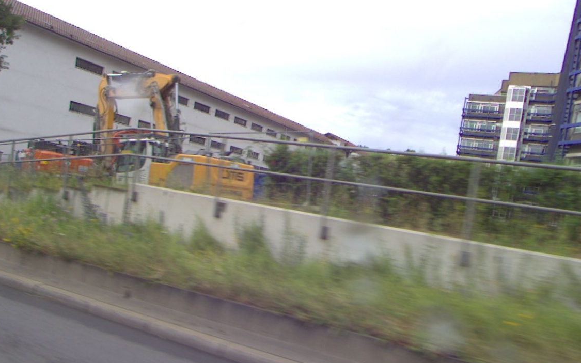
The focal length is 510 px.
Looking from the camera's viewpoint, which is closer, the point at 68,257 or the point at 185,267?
the point at 185,267

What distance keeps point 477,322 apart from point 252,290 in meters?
2.48

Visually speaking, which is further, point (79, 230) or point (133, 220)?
point (133, 220)

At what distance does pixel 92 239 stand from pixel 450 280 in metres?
5.17

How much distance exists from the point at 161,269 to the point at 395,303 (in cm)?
315

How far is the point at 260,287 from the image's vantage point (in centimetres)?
599

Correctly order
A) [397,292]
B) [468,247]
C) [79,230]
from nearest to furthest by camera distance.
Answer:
1. [397,292]
2. [468,247]
3. [79,230]

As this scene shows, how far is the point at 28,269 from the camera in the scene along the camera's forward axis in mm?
7664

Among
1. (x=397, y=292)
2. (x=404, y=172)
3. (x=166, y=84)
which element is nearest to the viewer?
(x=397, y=292)

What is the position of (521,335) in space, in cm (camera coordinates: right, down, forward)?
(221, 143, 486)

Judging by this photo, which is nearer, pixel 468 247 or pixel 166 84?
pixel 468 247

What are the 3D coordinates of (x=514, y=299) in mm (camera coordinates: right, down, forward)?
(2622, 1343, 5987)

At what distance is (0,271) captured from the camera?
24.5 feet

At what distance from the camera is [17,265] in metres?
7.83

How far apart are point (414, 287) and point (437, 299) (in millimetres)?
565

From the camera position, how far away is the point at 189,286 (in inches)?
245

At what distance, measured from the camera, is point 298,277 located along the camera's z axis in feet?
21.6

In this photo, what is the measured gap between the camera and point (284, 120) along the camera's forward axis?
3024 inches

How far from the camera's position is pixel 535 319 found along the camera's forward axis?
203 inches

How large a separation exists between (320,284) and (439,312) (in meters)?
1.49

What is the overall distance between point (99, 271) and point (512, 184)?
829cm

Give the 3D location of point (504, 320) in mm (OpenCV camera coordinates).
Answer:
(2010, 1264, 4786)

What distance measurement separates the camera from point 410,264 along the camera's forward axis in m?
6.39
